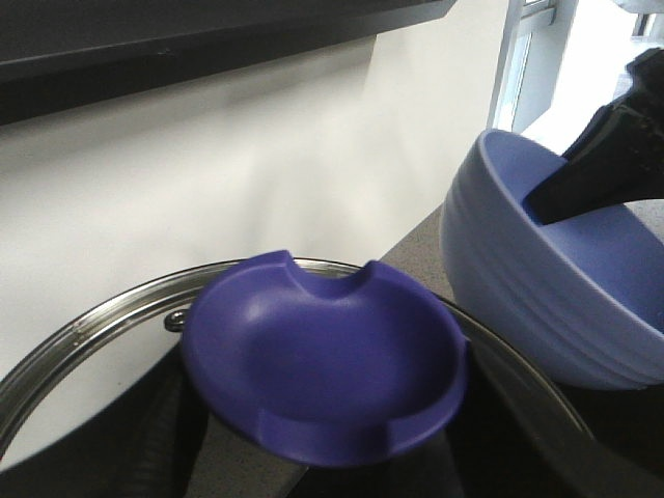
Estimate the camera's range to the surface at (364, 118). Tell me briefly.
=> The depth is 51.7 cm.
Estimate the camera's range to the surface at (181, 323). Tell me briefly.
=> The depth is 17.8 cm.
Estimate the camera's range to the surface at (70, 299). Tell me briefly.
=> The depth is 29.5 cm.
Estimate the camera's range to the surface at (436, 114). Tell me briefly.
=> The depth is 66.7 cm.
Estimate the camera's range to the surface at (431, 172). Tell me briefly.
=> The depth is 72.1 cm.
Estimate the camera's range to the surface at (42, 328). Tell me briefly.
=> The depth is 28.5 cm.
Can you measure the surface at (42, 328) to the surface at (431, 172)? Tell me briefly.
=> I get 54.5 cm.
